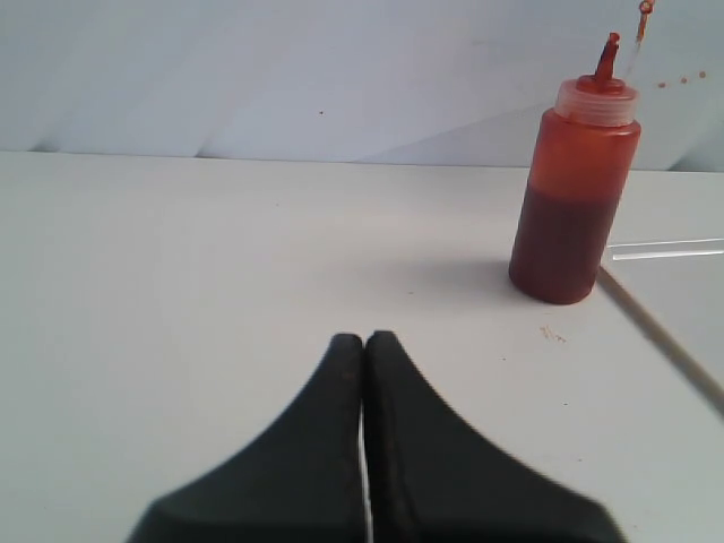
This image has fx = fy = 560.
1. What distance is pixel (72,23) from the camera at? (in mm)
572mm
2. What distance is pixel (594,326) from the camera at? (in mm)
427mm
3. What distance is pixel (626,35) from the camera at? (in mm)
621mm
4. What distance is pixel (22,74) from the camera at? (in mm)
601mm
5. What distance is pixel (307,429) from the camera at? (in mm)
80mm
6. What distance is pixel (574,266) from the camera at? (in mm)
441mm
